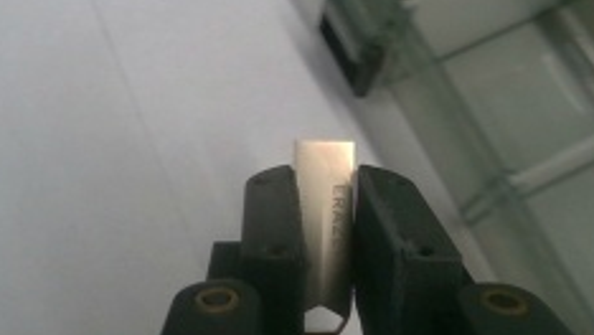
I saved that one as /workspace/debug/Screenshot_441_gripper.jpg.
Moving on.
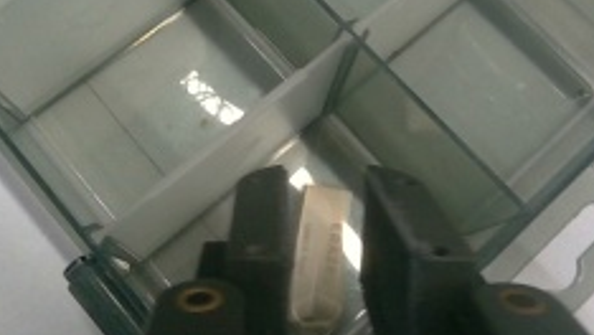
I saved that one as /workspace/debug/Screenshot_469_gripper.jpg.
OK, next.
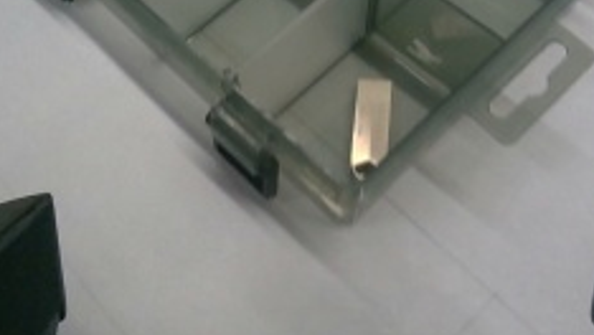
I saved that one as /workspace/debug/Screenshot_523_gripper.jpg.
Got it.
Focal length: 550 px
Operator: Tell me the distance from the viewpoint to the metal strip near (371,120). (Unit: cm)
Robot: 18.9 cm.
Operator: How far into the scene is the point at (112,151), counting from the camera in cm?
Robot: 19.4 cm.
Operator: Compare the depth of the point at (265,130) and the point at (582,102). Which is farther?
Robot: The point at (582,102).
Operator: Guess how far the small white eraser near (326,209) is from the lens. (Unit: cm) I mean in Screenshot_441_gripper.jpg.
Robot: 9.7 cm.
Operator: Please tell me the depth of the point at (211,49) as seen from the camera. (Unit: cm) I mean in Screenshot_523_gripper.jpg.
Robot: 20.7 cm.
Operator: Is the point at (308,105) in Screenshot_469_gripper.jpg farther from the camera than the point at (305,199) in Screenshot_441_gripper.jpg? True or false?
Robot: True.
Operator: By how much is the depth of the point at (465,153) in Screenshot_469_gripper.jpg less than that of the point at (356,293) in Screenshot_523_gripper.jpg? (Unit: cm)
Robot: 6.7 cm.
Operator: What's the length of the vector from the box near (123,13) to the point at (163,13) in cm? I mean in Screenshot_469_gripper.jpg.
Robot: 1.5 cm.
